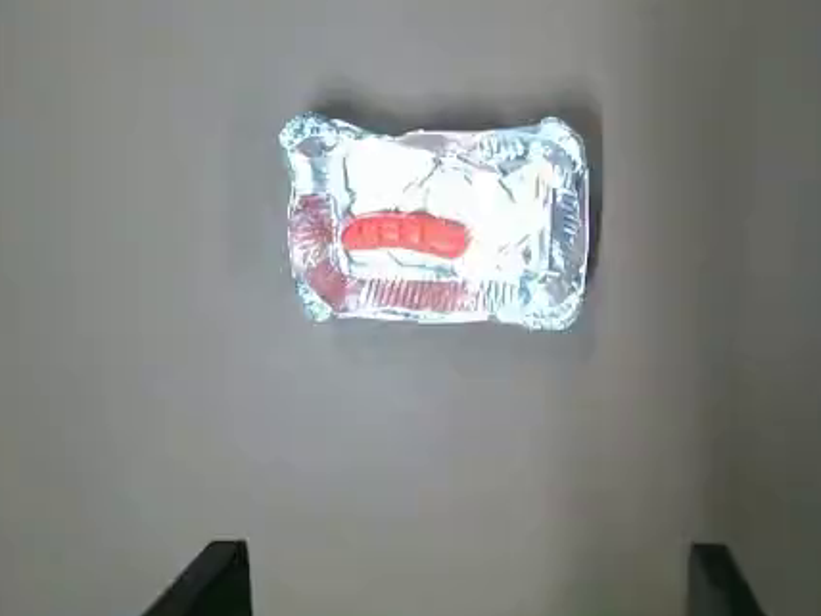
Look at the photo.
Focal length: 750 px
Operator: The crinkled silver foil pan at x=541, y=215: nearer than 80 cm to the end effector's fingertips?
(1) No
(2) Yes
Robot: 2
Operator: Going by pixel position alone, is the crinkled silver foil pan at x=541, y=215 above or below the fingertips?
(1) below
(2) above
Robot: 2
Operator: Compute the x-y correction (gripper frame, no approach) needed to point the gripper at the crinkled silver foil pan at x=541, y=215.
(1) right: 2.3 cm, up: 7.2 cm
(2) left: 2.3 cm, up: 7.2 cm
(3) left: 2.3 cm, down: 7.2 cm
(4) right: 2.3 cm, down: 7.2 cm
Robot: 1
